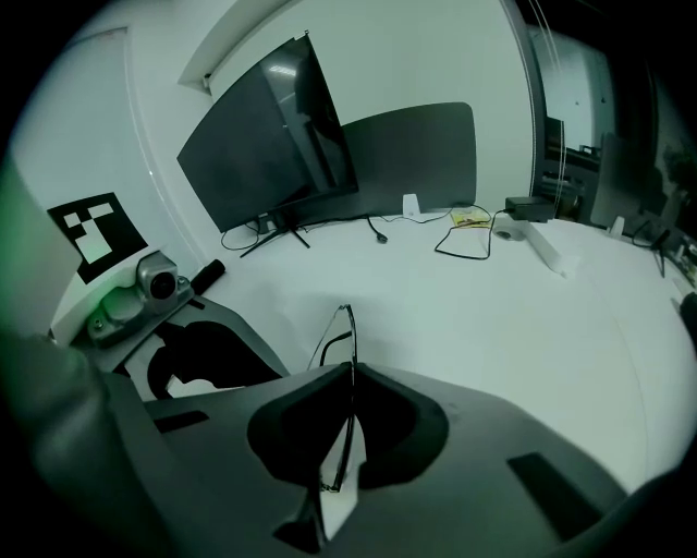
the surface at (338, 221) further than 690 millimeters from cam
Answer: Nope.
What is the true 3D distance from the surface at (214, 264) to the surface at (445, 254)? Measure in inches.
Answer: 25.6 inches.
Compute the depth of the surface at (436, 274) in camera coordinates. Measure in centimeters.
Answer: 22.6 centimeters.
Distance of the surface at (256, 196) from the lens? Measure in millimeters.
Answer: 421 millimeters.
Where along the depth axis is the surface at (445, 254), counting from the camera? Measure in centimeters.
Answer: 25.4 centimeters.
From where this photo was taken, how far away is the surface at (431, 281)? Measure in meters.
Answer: 0.217 meters.
